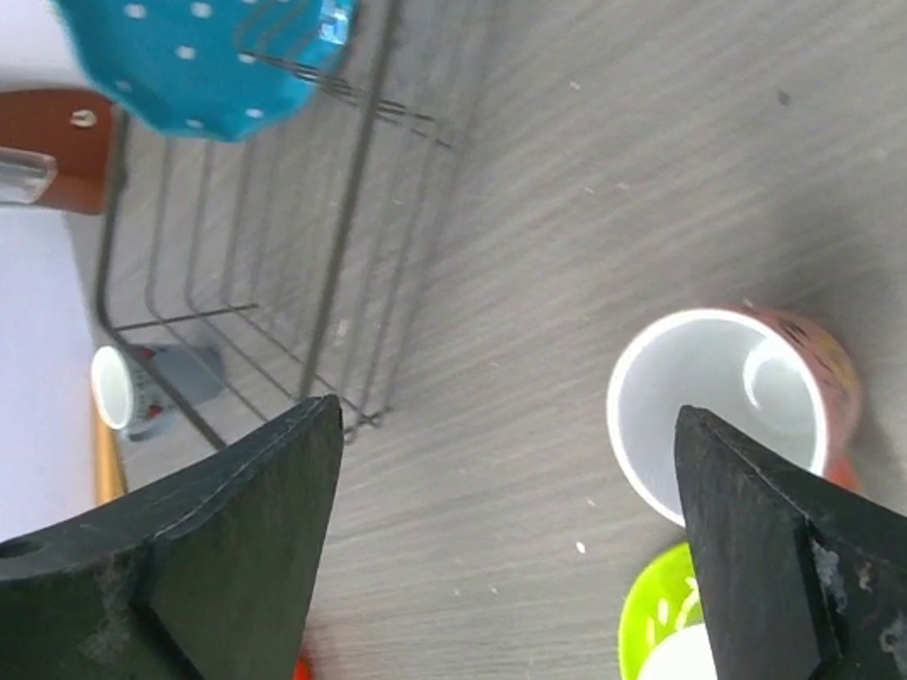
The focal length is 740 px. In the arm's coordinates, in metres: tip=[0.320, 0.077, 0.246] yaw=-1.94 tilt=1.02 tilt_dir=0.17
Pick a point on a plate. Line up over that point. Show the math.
Plate: at (187, 2)
Spot straight below the gripper: (842, 352)
Gap right in the image ≈ -0.327 m
Gap up in the image ≈ 0.194 m
Image right, in the arm's axes = (cos(yaw), sin(yaw)) = (cos(-1.94), sin(-1.94)) = (-0.361, -0.933)
Image up, in the arm's axes = (-sin(yaw), cos(yaw)) = (0.933, -0.361)
Move = gap right * image right + gap up * image up = -0.327 * (-0.361, -0.933) + 0.194 * (0.933, -0.361) = (0.299, 0.235) m
Target = tip + move = (0.320, 0.077) + (0.299, 0.235) = (0.619, 0.312) m
Distance to move = sqrt(0.299^2 + 0.235^2) = 0.380 m
Lined up to begin with (within 0.02 m)? 0.380 >= 0.02, so no
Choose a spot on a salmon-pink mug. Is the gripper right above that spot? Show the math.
Salmon-pink mug: at (750, 363)
Spot straight below the gripper: (842, 352)
Gap right in the image ≈ -0.042 m
Gap up in the image ≈ -0.008 m
Image right, in the arm's axes = (cos(yaw), sin(yaw)) = (cos(-1.94), sin(-1.94)) = (-0.361, -0.933)
Image up, in the arm's axes = (-sin(yaw), cos(yaw)) = (0.933, -0.361)
Move = gap right * image right + gap up * image up = -0.042 * (-0.361, -0.933) + (-0.008) * (0.933, -0.361) = (0.008, 0.042) m
Target = tip + move = (0.320, 0.077) + (0.008, 0.042) = (0.328, 0.119) m
Distance to move = sqrt(0.008^2 + 0.042^2) = 0.043 m
Lined up (within 0.02 m)? 0.043 >= 0.02, so no
